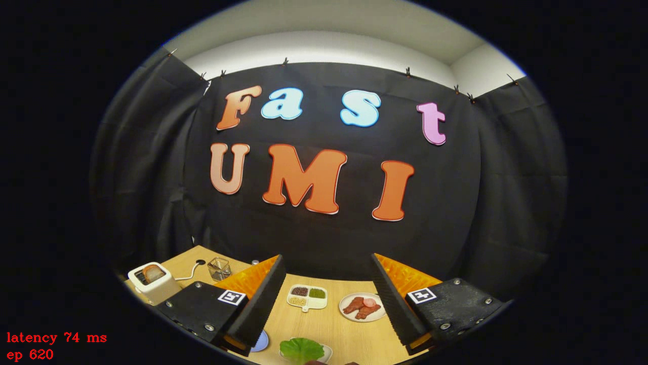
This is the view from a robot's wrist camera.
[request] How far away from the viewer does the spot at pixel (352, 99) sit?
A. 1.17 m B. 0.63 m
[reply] B
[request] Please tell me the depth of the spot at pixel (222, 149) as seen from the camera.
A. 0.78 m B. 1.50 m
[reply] A
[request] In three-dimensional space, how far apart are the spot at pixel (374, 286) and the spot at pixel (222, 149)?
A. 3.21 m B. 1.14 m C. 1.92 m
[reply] B
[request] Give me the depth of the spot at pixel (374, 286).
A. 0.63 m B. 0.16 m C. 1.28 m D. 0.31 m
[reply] A
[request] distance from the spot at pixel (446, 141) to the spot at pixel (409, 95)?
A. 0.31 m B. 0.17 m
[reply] A
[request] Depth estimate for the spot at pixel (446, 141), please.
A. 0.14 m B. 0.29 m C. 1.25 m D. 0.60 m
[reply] D
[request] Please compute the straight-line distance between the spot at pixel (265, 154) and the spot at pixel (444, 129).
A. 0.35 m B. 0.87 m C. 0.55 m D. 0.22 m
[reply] B
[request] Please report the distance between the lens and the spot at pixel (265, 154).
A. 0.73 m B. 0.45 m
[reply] A
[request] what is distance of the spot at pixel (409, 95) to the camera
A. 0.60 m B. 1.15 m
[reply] A
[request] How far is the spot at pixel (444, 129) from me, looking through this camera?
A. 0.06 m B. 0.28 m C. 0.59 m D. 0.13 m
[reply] C
